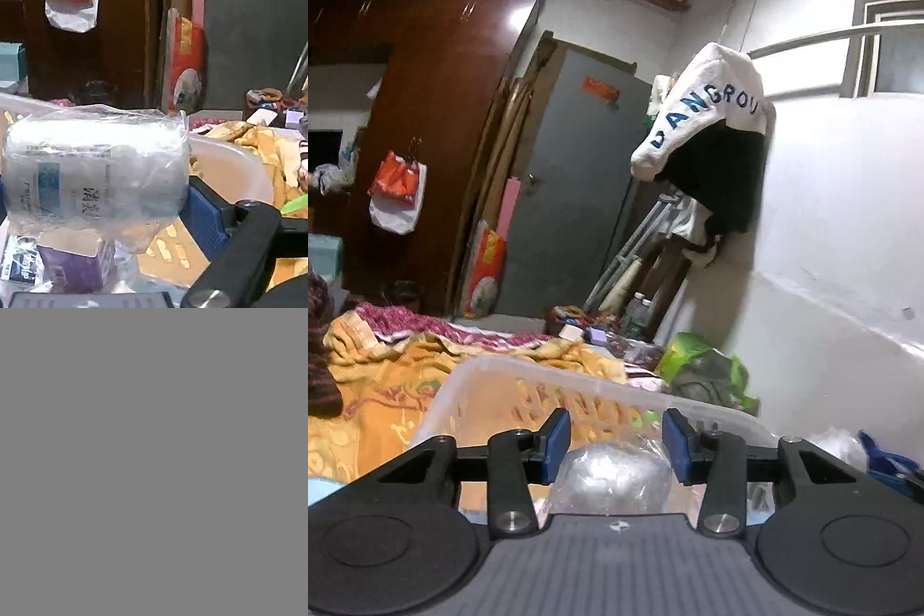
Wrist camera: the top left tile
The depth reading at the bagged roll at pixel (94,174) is 0.12 m.
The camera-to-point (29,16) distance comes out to 2.36 m.
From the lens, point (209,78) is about 2.63 m away.
